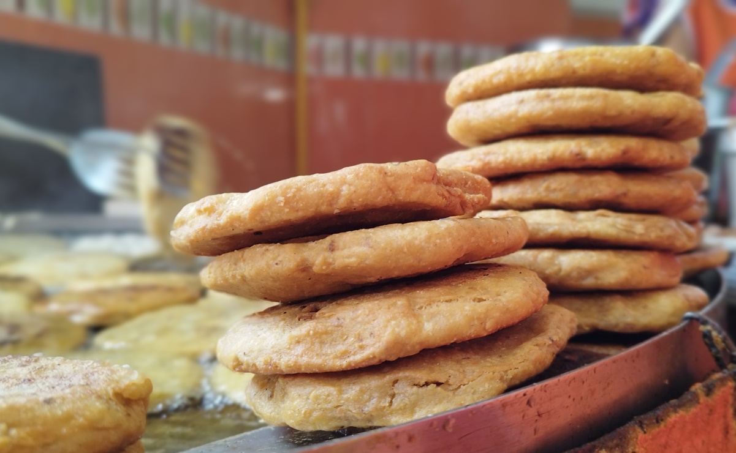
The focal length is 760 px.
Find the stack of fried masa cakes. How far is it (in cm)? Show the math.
Position in the image: (372, 295)
Edges: (174, 245), (572, 328)
Apparent size = sqrt((572 - 174)**2 + (328 - 245)**2) = 407 px
Actual size ~ 11.9 cm
Distance = focal length * actual size / apparent size = 760 * 11.9 / 407 = 22.2 cm
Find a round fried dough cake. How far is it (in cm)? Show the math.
Position in the image: (383, 322)
Edges: (217, 355), (544, 287)
Apparent size = sqrt((544 - 217)**2 + (355 - 287)**2) = 334 px
Actual size ~ 9.8 cm
Distance = focal length * actual size / apparent size = 760 * 9.8 / 334 = 22.3 cm
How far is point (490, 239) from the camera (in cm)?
22.9
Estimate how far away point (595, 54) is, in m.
0.283
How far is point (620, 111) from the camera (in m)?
0.278
